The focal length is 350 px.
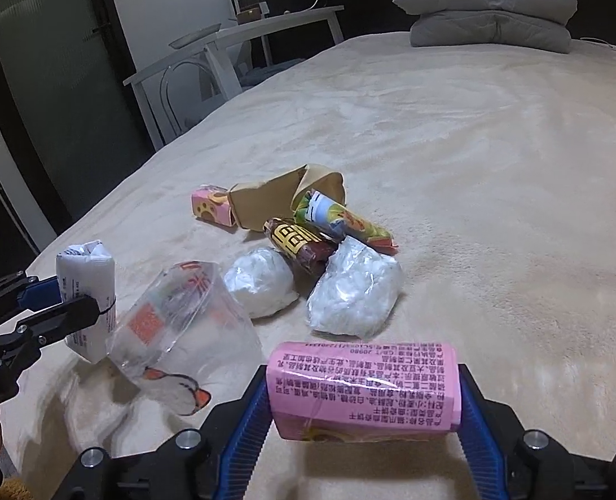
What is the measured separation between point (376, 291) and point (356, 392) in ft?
0.34

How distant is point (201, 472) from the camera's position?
2.55 inches

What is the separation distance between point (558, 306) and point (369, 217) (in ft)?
0.53

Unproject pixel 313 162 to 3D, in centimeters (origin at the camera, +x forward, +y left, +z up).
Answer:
(38.6, -0.5, 10.0)

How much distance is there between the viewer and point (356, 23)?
1561 mm

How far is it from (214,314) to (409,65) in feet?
2.79

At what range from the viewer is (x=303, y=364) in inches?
4.08

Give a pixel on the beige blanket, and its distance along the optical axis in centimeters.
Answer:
[562, 195], 23.4 centimeters

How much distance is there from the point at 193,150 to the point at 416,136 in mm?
419

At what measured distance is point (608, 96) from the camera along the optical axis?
16.12 inches

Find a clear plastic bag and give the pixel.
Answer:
[184, 331]

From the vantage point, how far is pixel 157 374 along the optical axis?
127 millimetres

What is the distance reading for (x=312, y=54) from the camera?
69.25 inches

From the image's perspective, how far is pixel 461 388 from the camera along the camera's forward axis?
0.09 m

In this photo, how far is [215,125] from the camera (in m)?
0.73

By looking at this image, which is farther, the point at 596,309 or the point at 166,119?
the point at 166,119

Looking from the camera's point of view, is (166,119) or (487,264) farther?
(166,119)

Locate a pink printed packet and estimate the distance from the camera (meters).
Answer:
(364, 390), 0.094 meters

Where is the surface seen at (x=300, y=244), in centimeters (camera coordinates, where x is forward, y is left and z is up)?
(21.8, 0.5, 0.4)

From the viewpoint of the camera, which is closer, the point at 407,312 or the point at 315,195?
the point at 407,312
